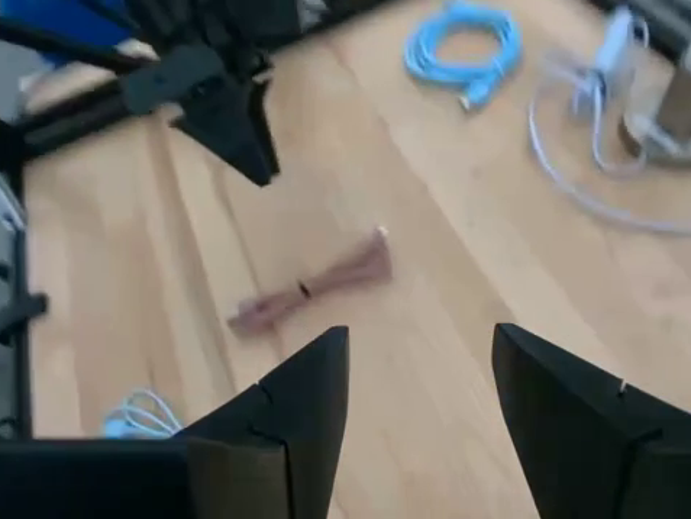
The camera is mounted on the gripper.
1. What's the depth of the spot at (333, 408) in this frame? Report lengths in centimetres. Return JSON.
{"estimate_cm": 8.3}
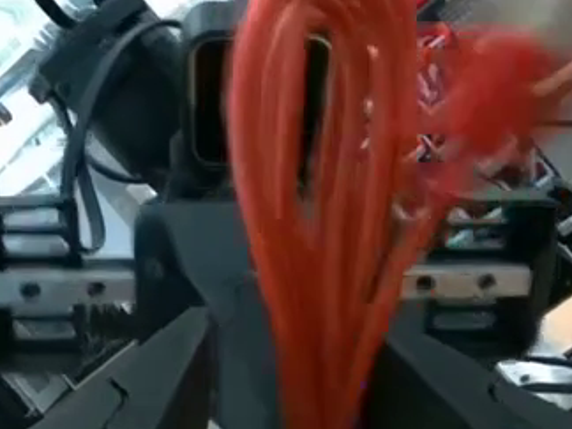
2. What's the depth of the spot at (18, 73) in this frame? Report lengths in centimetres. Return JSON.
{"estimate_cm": 378.4}
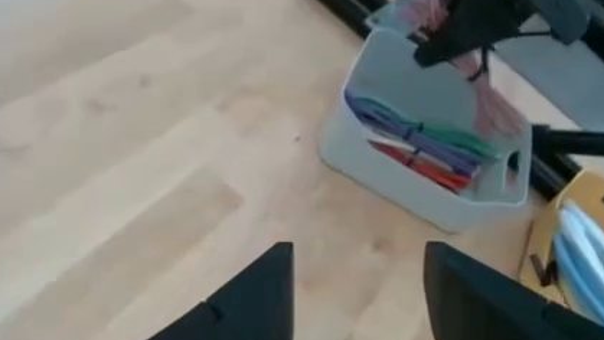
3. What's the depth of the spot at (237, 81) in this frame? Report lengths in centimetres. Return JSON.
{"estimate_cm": 48.1}
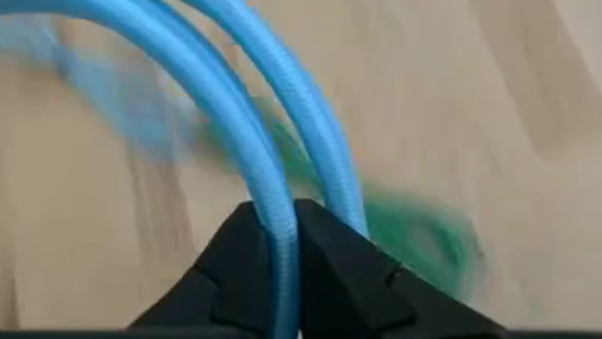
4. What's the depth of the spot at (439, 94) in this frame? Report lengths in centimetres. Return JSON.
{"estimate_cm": 29.4}
